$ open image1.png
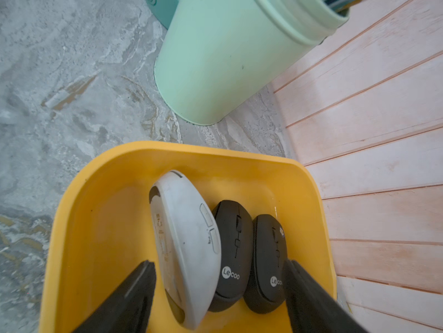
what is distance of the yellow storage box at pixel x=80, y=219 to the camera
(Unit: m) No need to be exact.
0.12
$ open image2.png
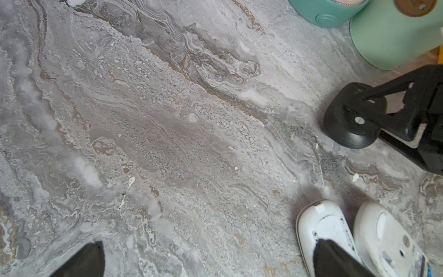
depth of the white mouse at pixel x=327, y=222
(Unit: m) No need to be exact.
0.23
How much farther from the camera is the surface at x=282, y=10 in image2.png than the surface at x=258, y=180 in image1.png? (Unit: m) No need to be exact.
0.06
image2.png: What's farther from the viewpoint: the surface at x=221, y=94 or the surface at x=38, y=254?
surface at x=221, y=94
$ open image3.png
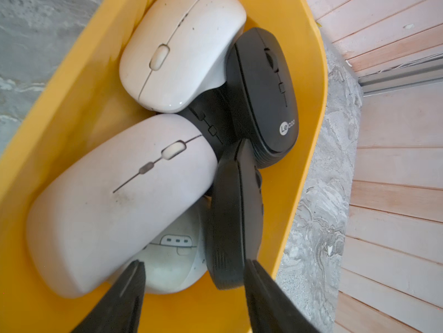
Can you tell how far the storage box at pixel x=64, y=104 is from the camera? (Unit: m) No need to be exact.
0.06
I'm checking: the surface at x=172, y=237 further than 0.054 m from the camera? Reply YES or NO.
YES
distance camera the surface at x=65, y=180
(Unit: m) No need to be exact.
0.08
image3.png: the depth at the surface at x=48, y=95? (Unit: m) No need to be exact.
0.05
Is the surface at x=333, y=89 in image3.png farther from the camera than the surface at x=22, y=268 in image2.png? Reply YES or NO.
YES
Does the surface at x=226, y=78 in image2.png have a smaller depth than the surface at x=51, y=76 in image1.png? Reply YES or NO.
NO
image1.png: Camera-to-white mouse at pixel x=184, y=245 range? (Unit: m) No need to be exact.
0.13
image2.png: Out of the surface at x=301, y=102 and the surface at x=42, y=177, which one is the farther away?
surface at x=301, y=102
